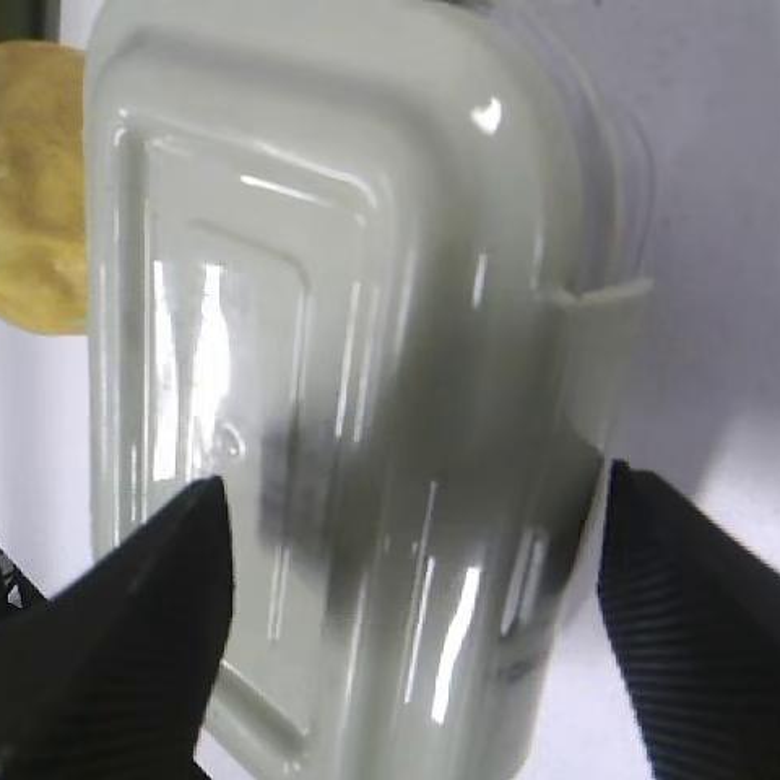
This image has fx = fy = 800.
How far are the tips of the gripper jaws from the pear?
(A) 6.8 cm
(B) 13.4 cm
B
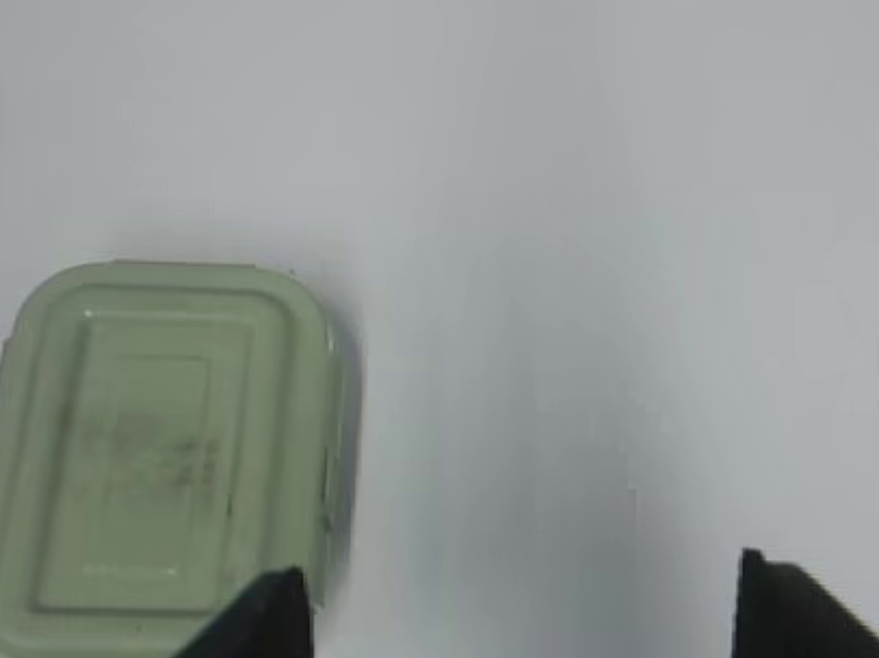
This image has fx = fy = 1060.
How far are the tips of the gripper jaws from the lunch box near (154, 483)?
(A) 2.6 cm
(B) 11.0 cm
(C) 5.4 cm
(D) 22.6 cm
D
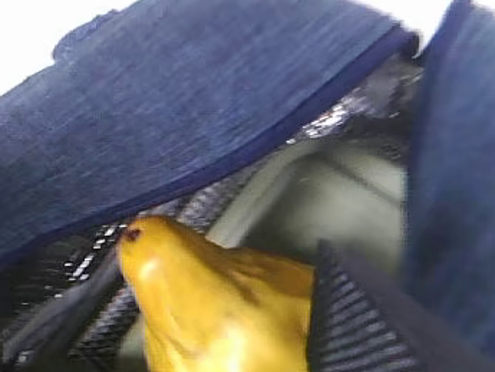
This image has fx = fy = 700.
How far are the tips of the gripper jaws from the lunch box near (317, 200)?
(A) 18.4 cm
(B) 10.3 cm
A
